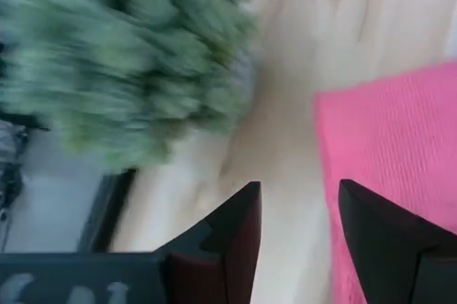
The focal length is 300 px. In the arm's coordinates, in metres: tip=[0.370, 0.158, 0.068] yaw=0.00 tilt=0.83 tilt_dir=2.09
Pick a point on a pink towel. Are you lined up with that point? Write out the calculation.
Pink towel: at (440, 134)
Going straight down, the gripper lands at: (354, 215)
Offset right in the picture ≈ 0.052 m
Offset up in the picture ≈ 0.042 m
Picture right, in the arm's axes = (cos(yaw), sin(yaw)) = (cos(0.00), sin(0.00)) = (1.000, 0.000)
Picture up, in the arm's axes = (-sin(yaw), cos(yaw)) = (0.000, 1.000)
Move = offset right × picture right + offset up × picture up = 0.052 × (1.000, 0.000) + 0.042 × (0.000, 1.000) = (0.052, 0.042) m
Target = tip + move = (0.370, 0.158) + (0.052, 0.042) = (0.422, 0.200) m
Distance to move = √(0.052² + 0.042²) = 0.067 m
Lined up (within 0.02 m)? 0.067 ≥ 0.02, so no
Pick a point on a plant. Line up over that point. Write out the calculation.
Plant: at (130, 38)
Going straight down, the gripper lands at: (354, 215)
Offset right in the picture ≈ -0.061 m
Offset up in the picture ≈ 0.067 m
Picture right, in the arm's axes = (cos(yaw), sin(yaw)) = (cos(0.00), sin(0.00)) = (1.000, 0.000)
Picture up, in the arm's axes = (-sin(yaw), cos(yaw)) = (0.000, 1.000)
Move = offset right × picture right + offset up × picture up = -0.061 × (1.000, 0.000) + 0.067 × (0.000, 1.000) = (-0.061, 0.067) m
Target = tip + move = (0.370, 0.158) + (-0.061, 0.067) = (0.309, 0.225) m
Distance to move = √((-0.061)² + 0.067²) = 0.091 m
Lined up to begin with (within 0.02 m)? 0.091 ≥ 0.02, so no
